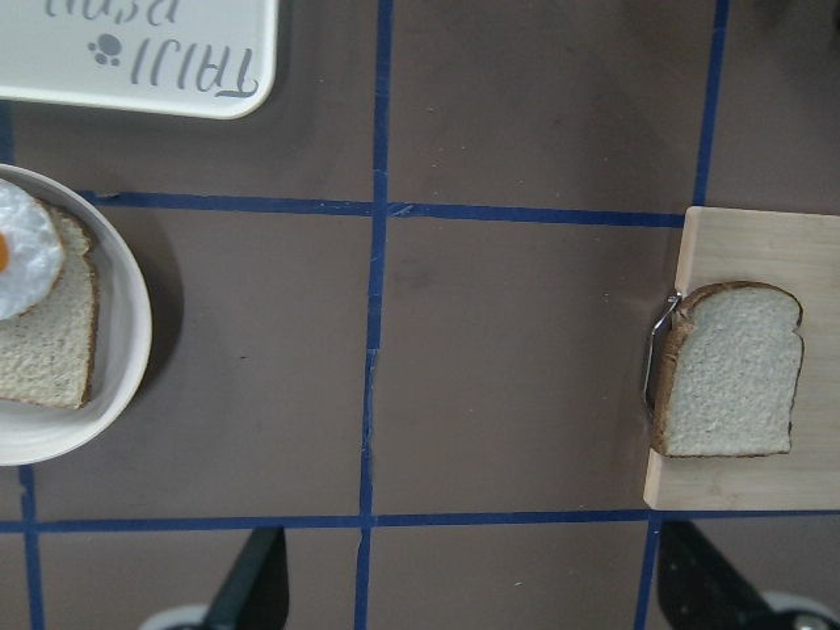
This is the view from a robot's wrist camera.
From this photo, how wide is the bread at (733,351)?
It measures about 10.6 cm.
